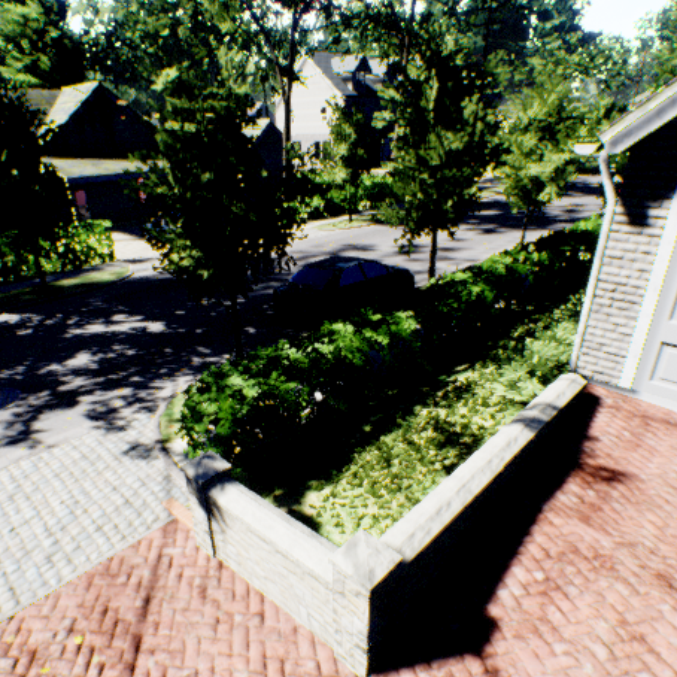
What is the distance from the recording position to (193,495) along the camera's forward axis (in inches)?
226

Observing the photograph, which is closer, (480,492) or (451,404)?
(480,492)

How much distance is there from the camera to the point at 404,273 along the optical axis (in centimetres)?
1520

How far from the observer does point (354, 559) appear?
392 centimetres

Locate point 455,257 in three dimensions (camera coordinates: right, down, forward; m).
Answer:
(4.94, -3.43, 21.07)

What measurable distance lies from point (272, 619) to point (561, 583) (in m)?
3.00

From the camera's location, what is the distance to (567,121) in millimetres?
19028

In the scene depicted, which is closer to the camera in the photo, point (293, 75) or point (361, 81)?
point (293, 75)

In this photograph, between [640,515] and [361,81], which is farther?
[361,81]

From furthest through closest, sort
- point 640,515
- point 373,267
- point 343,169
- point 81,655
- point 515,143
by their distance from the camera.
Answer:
point 343,169 → point 515,143 → point 373,267 → point 640,515 → point 81,655

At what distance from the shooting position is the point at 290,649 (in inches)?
181

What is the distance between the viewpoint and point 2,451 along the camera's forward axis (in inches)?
324

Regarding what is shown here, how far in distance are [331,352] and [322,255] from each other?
14063mm

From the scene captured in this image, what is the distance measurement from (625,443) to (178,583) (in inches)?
243

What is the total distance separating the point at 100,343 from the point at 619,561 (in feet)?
40.5

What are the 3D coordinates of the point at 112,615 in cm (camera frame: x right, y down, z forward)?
(-262, 320, 519)

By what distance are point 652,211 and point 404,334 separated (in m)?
4.27

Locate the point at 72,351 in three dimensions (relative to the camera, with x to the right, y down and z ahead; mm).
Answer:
(-7084, 352, 12218)

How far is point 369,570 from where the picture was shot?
151 inches

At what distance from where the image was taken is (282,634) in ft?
15.7

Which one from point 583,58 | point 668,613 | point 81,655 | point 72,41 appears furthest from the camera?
point 583,58

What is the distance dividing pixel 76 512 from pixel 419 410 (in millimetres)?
5889

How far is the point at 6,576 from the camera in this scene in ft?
19.0
